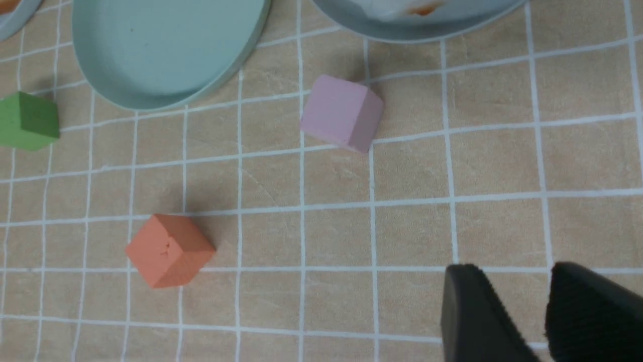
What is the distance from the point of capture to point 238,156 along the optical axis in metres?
0.325

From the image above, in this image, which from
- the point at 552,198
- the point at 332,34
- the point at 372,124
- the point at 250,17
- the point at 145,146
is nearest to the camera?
the point at 552,198

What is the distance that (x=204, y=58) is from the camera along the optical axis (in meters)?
0.344

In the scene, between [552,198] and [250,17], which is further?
[250,17]

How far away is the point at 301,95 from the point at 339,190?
7.2cm

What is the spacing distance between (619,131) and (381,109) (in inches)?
5.04

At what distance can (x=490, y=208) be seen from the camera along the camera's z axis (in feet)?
0.838

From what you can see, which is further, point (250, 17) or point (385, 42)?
point (250, 17)

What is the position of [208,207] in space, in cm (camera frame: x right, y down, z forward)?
(-8.9, 1.3, 32.9)

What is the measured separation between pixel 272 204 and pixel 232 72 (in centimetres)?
10.0

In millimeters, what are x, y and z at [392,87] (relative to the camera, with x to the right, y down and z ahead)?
(38, -64, 286)

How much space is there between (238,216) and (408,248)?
12.2 cm

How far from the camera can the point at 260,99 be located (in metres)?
0.323

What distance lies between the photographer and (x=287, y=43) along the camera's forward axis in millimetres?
320

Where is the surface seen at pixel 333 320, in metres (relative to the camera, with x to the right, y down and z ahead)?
(0.001, 0.081, 0.284)

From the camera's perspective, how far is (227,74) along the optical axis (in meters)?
0.321

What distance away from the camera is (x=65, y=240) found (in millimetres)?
378

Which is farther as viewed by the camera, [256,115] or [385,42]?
[256,115]

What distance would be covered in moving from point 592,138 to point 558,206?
0.131ft

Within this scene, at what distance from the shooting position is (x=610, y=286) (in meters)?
0.092

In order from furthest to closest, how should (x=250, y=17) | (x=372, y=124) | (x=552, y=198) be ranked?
(x=250, y=17) > (x=372, y=124) > (x=552, y=198)

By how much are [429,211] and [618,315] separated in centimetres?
18.6

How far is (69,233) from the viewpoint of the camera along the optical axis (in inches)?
14.85
